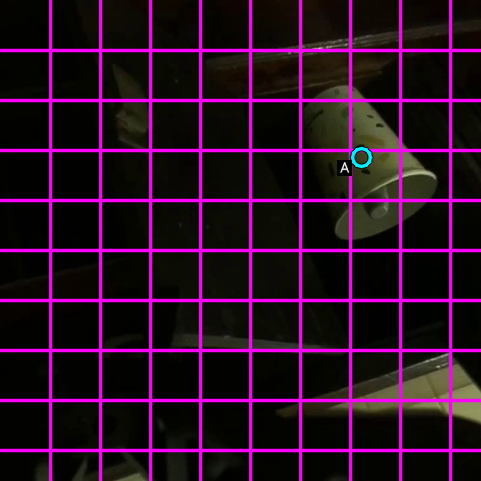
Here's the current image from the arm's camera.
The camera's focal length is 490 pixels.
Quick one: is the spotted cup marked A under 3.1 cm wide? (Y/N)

N

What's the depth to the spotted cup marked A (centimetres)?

Close to 37.5 cm.

